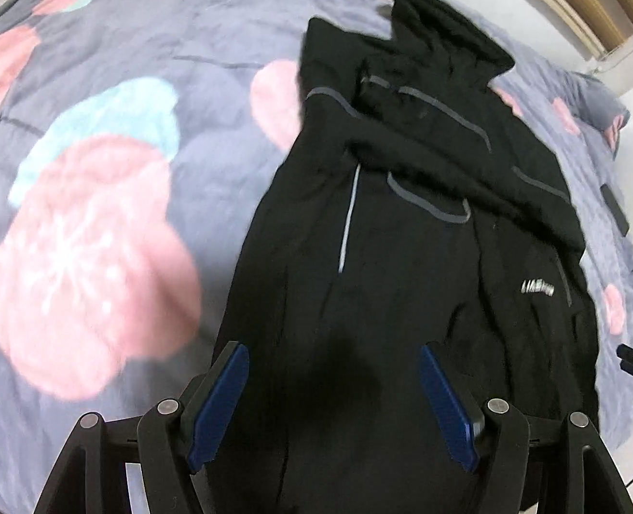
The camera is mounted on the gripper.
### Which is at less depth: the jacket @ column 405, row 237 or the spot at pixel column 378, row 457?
Pretty sure it's the spot at pixel column 378, row 457.

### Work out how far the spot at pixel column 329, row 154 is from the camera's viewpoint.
The spot at pixel column 329, row 154 sits about 26.7 centimetres away.

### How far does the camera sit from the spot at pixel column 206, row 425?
7.1 centimetres, roughly.

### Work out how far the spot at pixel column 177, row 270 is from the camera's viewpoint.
Looks like 21.1 centimetres.

